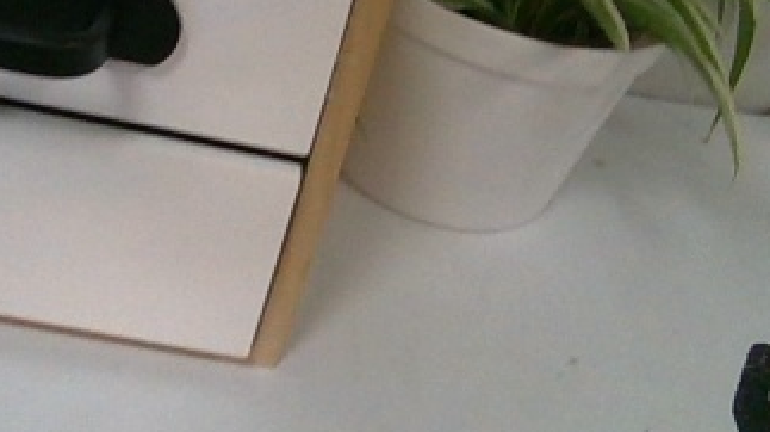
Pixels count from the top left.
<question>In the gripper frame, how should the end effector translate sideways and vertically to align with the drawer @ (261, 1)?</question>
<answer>0.2 inches to the left; 1.7 inches down.</answer>
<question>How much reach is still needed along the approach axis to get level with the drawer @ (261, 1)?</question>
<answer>~8.6 inches.</answer>
